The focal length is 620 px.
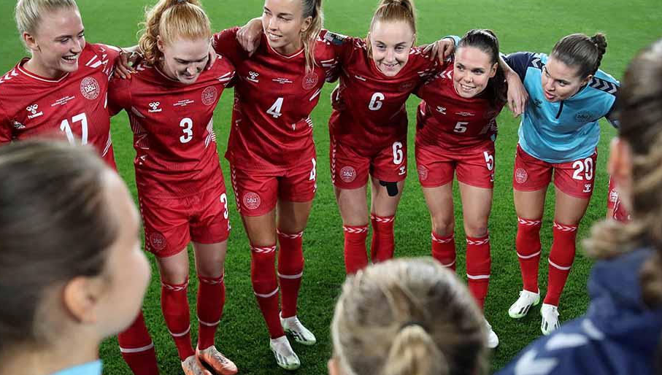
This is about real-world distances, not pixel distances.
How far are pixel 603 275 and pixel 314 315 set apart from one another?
2.85 meters

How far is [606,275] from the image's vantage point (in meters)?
0.99

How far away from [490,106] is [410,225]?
161cm

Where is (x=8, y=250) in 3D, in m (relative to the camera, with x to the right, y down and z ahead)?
(-0.54, 0.11, 1.07)

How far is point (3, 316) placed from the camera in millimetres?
1102

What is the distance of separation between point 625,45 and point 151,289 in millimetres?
9107

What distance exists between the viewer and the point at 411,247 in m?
4.40

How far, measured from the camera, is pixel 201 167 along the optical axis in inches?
119

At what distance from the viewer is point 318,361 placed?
3.33 meters

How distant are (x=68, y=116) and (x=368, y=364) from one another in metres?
2.03

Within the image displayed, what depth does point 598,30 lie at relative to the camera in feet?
36.9

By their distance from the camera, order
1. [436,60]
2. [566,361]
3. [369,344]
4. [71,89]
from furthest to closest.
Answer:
[436,60]
[71,89]
[369,344]
[566,361]

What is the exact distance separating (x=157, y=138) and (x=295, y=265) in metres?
1.04

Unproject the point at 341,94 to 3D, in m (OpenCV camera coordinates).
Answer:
(0.06, -0.53, 3.54)

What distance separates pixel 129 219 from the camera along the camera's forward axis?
1.24 metres

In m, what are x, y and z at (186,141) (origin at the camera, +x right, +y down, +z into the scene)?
(-0.69, -0.22, 3.00)

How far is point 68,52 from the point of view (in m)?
2.62

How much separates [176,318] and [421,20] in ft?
35.4

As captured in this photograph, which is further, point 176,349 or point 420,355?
point 176,349

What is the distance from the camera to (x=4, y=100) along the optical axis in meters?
2.57

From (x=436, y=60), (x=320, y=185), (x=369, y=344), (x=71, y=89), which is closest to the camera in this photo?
(x=369, y=344)

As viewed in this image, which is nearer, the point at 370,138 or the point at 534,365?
the point at 534,365

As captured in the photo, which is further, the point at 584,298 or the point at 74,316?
the point at 584,298
